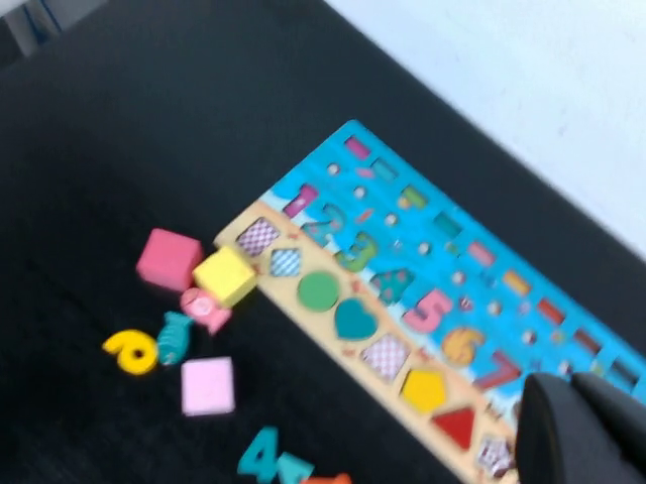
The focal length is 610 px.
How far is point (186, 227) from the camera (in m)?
0.51
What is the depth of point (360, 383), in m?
0.48
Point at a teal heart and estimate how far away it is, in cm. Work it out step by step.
Pixel: (355, 319)
Opposite edges: (356, 299), (356, 340)
Size in pixels = 340 - 299 = 41 px
Actual size ≈ 3.3 cm
Distance = focal length * actual size / size in pixels = 610 * 3.3 / 41 = 49.1 cm
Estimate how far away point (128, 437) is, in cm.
45.0
